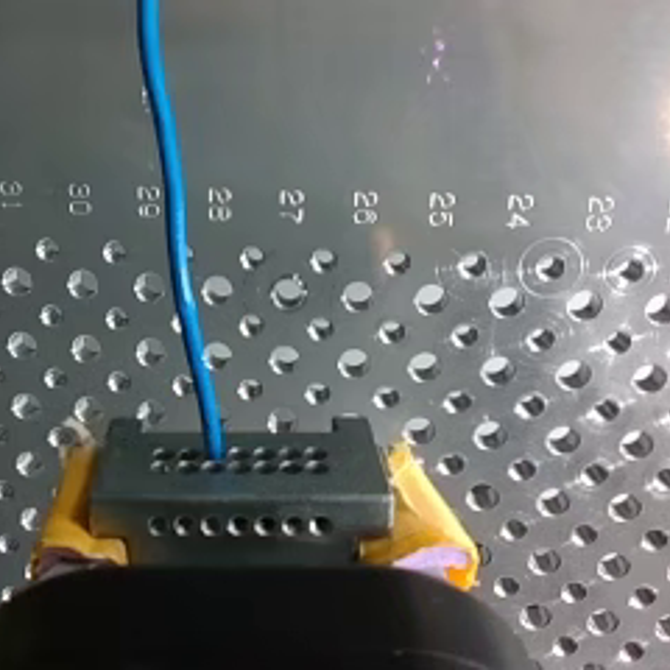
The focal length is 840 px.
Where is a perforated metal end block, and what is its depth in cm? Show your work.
Pixel: (280, 506)
Opposite edges: (93, 491), (389, 491)
Span in pixels = 389 - 93 = 296 px
Real span ~ 4.0 cm
Distance from the camera = focal length * real span / span in pixels = 840 * 4.0 / 296 = 11.4 cm
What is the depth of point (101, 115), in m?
0.229
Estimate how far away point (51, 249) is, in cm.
24.4
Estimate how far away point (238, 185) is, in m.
0.230
